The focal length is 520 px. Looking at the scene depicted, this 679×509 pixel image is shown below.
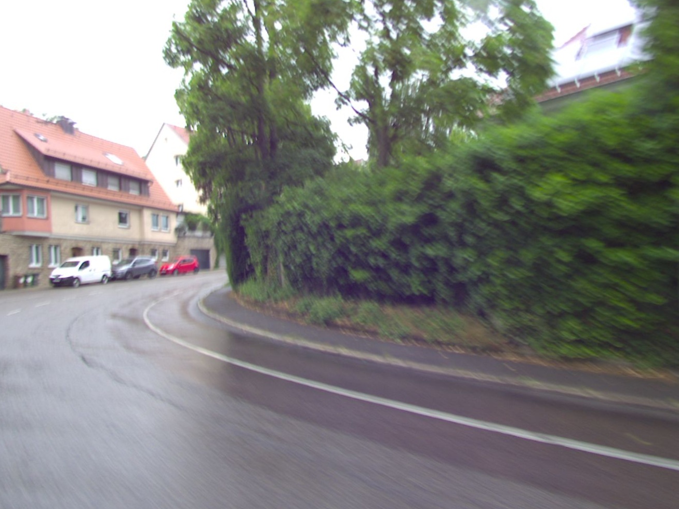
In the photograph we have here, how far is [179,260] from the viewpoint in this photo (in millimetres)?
41868

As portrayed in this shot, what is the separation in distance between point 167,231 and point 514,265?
41241 mm

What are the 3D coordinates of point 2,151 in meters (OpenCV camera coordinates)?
(-22.30, -6.65, 32.52)

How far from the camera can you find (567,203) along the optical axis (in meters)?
7.74

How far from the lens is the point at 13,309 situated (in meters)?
18.4

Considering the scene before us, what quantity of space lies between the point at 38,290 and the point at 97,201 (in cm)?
902

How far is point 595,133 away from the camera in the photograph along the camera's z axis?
306 inches

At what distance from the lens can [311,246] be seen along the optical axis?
1338cm

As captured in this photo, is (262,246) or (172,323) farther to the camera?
(262,246)

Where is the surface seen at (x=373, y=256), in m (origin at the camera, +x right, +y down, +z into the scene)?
(0.74, 0.05, 11.70)

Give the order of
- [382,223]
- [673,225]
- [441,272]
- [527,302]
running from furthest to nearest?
[382,223] > [441,272] > [527,302] > [673,225]

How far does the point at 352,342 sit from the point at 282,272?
6512 mm

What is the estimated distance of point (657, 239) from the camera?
7.50m

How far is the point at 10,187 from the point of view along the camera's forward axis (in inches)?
1202

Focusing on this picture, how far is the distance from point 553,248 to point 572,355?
1.60 m

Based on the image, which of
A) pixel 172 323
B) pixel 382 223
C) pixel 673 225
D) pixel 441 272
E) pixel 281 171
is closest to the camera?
pixel 673 225

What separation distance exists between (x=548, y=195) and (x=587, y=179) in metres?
0.53

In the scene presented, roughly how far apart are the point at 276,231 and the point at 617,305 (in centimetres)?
889

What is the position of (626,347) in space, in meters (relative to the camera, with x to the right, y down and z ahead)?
(4.13, 1.31, 7.94)

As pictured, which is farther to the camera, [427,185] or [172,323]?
[172,323]

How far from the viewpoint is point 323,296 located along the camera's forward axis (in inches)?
550

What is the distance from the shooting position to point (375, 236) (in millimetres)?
11901

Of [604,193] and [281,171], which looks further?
[281,171]
